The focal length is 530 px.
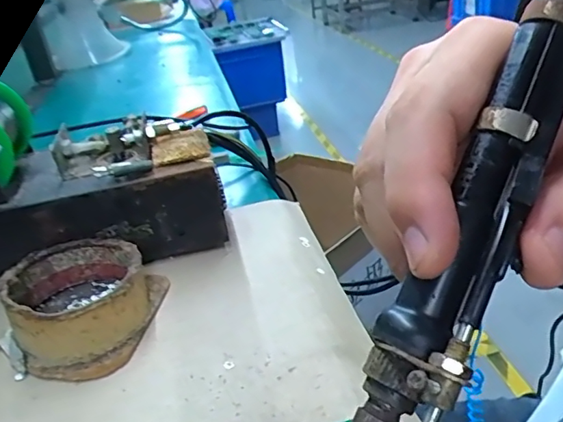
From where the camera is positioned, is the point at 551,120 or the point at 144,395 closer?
the point at 551,120

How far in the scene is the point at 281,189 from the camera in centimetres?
53.3

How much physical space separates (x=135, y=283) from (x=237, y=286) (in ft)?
0.230

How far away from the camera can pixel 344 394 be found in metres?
0.268

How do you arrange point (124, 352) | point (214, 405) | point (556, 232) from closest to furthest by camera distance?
point (556, 232) < point (214, 405) < point (124, 352)

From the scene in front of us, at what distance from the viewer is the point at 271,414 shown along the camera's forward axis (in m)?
0.262

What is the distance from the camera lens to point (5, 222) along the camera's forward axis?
1.178 ft

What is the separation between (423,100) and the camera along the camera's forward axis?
5.99 inches

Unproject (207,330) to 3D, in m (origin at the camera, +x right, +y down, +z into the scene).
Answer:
(-0.045, 0.073, 0.321)

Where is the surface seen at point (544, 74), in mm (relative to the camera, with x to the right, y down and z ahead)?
(76, -39, 153)

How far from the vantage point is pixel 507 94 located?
0.508ft

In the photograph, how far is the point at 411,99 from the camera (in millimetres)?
154

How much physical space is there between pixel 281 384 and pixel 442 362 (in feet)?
0.522

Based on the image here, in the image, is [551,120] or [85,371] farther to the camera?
[85,371]

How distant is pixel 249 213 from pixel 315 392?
206 millimetres

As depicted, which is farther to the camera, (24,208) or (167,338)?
(24,208)

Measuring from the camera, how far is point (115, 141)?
0.405 m

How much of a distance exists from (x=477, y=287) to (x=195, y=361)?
201 mm

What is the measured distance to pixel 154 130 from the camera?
0.406 m

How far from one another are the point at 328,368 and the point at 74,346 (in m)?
0.147

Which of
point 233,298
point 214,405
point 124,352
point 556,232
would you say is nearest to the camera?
point 556,232

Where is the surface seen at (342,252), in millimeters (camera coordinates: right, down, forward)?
(125, 85, 1084)

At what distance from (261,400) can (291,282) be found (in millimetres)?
101
